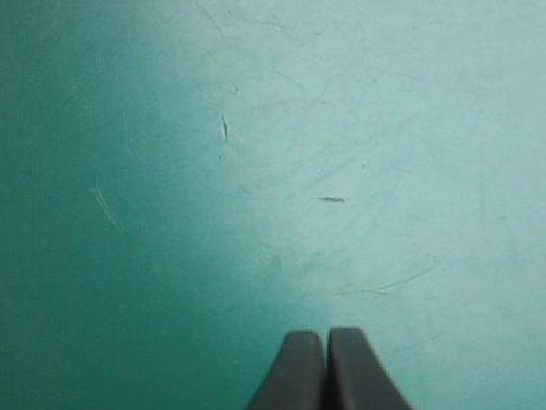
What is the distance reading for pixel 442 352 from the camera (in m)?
0.253

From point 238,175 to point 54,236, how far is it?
0.070 meters

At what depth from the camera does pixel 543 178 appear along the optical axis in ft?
0.864

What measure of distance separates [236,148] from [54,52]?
7.8cm

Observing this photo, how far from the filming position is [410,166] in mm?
264

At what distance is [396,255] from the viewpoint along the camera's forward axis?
0.848 feet

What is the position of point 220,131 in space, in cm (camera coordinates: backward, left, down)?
(-26.5, 2.0, -2.8)

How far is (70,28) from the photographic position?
0.889 feet

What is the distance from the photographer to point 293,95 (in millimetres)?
268

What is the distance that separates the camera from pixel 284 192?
26.2 centimetres

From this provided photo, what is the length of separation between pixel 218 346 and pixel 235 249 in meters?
0.036

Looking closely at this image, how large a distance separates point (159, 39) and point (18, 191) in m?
0.077

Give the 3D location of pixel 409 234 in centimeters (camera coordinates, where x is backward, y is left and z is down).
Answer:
(-26.0, -5.2, 1.1)

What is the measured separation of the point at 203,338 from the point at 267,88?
9.8 cm

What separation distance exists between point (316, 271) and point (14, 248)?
0.359 ft

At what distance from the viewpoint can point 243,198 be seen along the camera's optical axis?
26.1cm

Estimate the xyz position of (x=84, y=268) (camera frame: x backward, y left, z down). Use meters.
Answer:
(-0.256, 0.068, 0.023)

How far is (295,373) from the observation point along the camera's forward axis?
0.324ft
